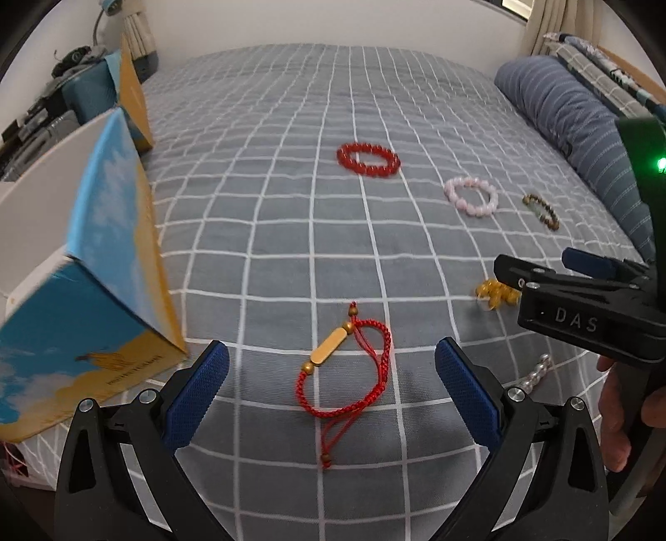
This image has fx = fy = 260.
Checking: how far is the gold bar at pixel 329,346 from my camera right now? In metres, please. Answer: 0.155 m
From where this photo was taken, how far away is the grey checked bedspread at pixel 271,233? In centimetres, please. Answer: 20.7 cm
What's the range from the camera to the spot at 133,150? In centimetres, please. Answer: 18.4 cm
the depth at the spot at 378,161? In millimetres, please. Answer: 288 mm
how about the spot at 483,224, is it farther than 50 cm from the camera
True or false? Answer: false
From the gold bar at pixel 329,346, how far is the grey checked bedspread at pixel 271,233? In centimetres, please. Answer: 10.6 cm
